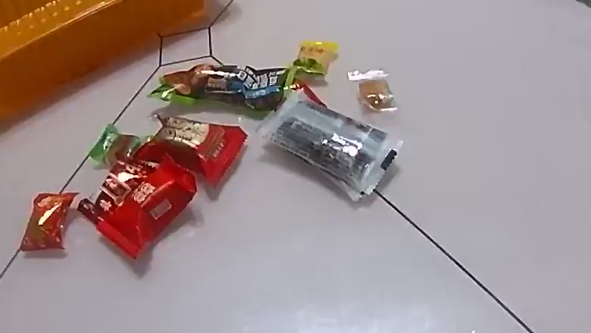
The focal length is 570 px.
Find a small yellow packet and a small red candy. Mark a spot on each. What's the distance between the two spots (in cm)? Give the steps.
Small yellow packet: pixel (317, 58), depth ≈ 42.6 cm
Small red candy: pixel (48, 221), depth ≈ 36.1 cm
Offset in the image plane ≈ 22.5 cm
Depth offset = 42.6 - 36.1 = 6.5 cm
Straight-line distance = √(offset in the image plane² + depth offset²) = √(22.5² + 6.5²) = 23.4 cm
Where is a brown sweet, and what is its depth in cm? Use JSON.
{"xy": [373, 92], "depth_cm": 39.4}
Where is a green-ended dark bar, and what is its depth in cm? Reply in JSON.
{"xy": [228, 84], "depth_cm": 40.9}
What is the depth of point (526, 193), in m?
0.334
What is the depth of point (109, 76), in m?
0.477
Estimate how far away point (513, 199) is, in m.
0.333
